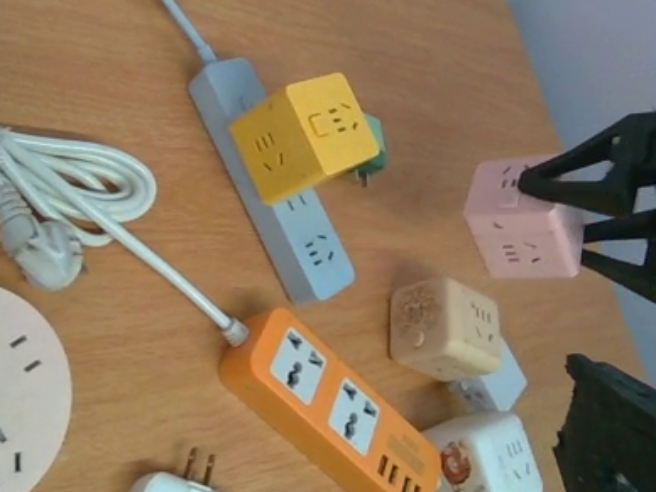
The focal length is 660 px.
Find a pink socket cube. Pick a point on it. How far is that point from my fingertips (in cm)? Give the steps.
Where the fingertips would meet: at (244, 396), depth ≈ 9.5 cm
Pink socket cube: at (528, 235), depth ≈ 42.1 cm
Forward = object depth − fingertip depth = 42.1 − 9.5 = 32.6 cm
Right of the fingertips ≈ 18.4 cm
Down from the fingertips ≈ 1.3 cm
Distance = √(forward² + right² + down²) = √(32.6² + 18.4² + 1.3²) = 37.5 cm
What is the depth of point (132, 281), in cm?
37.8
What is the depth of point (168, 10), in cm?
48.0
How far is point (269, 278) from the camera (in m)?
0.440
